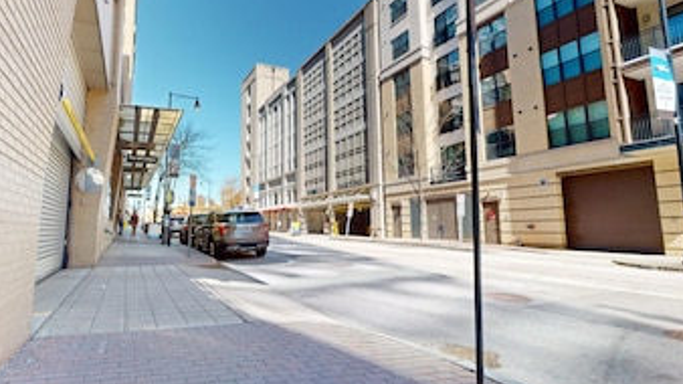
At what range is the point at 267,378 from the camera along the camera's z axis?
3.54m

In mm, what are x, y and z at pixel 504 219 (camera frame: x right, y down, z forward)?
(7661, 1404, 23645)

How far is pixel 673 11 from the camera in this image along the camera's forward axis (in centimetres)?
1893

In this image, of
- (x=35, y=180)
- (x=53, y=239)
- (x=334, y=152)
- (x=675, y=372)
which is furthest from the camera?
(x=334, y=152)

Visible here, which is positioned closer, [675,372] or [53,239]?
[675,372]

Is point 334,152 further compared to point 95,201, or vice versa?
point 334,152

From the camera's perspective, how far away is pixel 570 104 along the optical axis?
69.6ft

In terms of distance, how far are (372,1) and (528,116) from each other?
2202cm

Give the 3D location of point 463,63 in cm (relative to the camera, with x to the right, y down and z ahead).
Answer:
(711, -821, 2909)

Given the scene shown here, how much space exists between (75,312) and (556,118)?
70.8 feet

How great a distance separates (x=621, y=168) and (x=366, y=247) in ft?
35.8

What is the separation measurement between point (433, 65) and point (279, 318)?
95.7 ft

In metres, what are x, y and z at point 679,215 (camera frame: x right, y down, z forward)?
(11.17, 0.81, 17.50)

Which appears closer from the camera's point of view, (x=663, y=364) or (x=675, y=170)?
(x=663, y=364)

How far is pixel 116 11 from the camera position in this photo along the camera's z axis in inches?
479

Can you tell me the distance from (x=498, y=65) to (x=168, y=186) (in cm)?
2223

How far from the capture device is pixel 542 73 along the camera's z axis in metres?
22.5

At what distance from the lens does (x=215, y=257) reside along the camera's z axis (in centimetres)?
1517

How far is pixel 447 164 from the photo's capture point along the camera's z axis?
29.2m

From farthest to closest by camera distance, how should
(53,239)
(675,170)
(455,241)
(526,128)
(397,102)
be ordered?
(397,102) > (455,241) > (526,128) > (675,170) > (53,239)

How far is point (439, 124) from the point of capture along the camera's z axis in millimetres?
30570

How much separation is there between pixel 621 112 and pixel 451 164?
11.1 meters

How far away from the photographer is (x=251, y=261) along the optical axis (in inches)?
560
